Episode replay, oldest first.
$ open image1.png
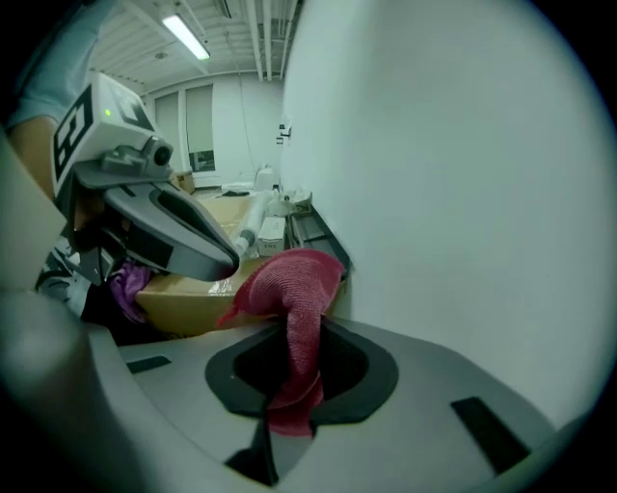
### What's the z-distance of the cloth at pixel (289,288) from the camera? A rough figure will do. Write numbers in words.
nine centimetres

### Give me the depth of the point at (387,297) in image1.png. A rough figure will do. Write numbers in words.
seventeen centimetres

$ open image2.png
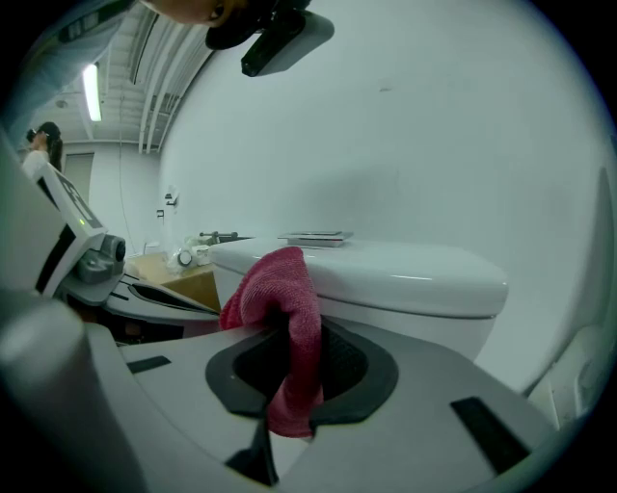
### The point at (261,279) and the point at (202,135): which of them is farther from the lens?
the point at (202,135)

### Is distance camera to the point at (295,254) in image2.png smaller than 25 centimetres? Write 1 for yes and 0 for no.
1

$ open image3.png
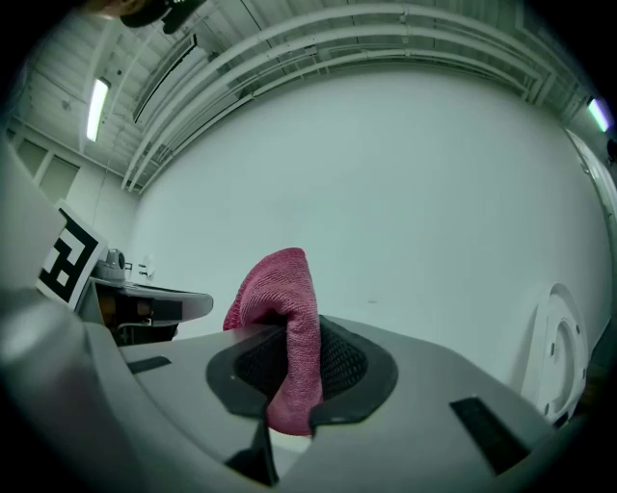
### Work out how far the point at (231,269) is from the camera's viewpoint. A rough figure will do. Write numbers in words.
forty-nine centimetres

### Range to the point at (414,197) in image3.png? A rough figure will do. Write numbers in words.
thirty-eight centimetres

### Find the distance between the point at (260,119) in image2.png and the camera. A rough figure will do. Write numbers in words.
forty centimetres

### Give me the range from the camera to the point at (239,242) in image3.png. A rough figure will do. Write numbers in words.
fifty-two centimetres

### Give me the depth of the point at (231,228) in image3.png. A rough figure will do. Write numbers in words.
fifty-five centimetres

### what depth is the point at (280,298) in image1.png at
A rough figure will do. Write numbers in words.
nine centimetres

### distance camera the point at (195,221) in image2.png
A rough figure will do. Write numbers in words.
seventy-nine centimetres

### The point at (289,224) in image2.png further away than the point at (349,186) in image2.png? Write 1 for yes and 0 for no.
1

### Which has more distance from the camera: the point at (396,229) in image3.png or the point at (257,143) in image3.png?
the point at (257,143) in image3.png

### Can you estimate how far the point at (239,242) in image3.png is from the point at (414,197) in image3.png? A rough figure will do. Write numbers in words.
sixty-two centimetres

